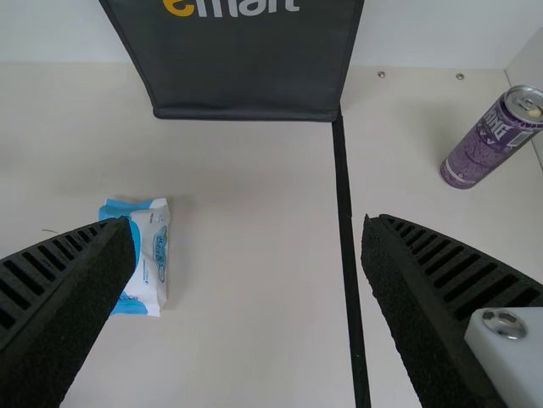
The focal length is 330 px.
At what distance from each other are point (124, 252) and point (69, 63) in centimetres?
63.4

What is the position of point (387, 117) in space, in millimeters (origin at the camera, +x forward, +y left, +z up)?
(547, -189, 141)

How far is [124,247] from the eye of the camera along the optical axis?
0.350 ft

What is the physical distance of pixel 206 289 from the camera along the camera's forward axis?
1.397 feet

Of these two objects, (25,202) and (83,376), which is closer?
(83,376)

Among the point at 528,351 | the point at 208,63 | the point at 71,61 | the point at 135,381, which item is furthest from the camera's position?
the point at 71,61

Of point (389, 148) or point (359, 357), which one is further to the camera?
point (389, 148)

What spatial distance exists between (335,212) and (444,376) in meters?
0.42

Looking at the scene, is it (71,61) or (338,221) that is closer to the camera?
(338,221)

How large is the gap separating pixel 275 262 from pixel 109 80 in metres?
0.43

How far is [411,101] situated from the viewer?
1.846 feet

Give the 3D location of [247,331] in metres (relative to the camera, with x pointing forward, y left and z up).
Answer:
(0.406, 0.030, -0.155)

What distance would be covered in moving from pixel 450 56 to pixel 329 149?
287 millimetres

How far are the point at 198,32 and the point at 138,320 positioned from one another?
0.36m

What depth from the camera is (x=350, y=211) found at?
0.47 meters

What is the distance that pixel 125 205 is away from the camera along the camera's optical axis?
447 millimetres

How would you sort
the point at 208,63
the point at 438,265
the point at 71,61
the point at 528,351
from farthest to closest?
the point at 71,61 → the point at 208,63 → the point at 438,265 → the point at 528,351

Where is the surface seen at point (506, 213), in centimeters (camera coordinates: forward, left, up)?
(47.8, -34.0, -1.5)

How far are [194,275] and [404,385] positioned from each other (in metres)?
0.28

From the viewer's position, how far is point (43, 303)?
0.07 meters

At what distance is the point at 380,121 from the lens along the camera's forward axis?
1.782 ft

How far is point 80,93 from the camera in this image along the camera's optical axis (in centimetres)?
55.9

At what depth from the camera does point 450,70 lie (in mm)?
594
